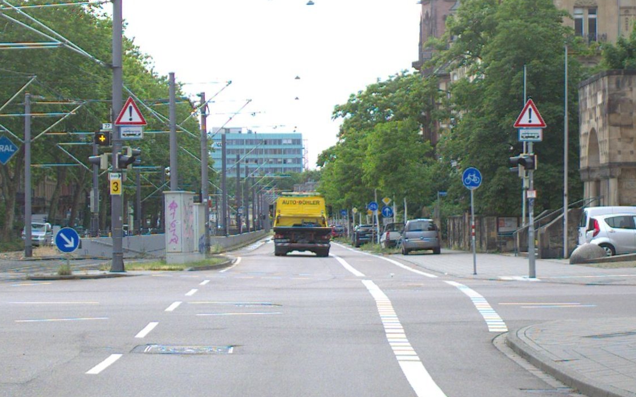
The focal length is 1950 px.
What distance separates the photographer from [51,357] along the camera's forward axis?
21.0m

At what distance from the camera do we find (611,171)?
77177mm

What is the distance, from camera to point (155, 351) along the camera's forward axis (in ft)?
72.9

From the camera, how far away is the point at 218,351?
73.2ft

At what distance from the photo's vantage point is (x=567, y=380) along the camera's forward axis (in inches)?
767

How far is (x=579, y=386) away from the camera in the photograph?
61.9ft

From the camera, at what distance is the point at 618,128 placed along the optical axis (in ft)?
243

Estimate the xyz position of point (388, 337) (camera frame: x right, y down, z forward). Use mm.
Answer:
(896, 1766, 24973)

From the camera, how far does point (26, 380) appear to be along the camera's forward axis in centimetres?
1769

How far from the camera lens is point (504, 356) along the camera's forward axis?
22216 millimetres

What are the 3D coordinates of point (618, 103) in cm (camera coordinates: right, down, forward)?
(1131, -355, 7379)
